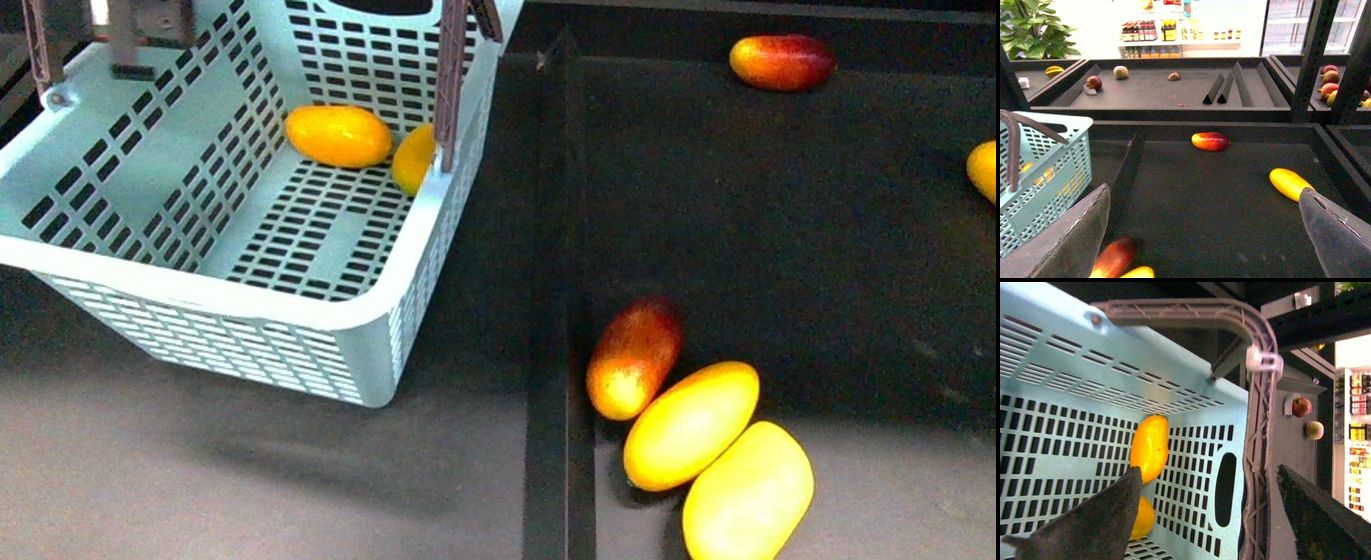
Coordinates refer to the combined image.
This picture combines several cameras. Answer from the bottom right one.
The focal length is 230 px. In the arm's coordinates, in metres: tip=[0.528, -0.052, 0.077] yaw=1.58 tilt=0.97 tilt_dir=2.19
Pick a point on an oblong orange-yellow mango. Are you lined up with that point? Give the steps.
Oblong orange-yellow mango: at (1149, 447)
Where the gripper would land if lowered straight down: (1010, 431)
Error right in the picture ≈ 0.168 m
Error up in the picture ≈ -0.027 m
Picture right, in the arm's axes = (cos(yaw), sin(yaw)) = (cos(1.58), sin(1.58)) = (-0.009, 1.000)
Picture up, in the arm's axes = (-sin(yaw), cos(yaw)) = (-1.000, -0.009)
Move = error right × picture right + error up × picture up = 0.168 × (-0.009, 1.000) + (-0.027) × (-1.000, -0.009) = (0.025, 0.168) m
Target = tip + move = (0.528, -0.052) + (0.025, 0.168) = (0.553, 0.116) m
Distance to move = √(0.025² + 0.168²) = 0.170 m
Lined up (within 0.02 m)? 0.170 ≥ 0.02, so no
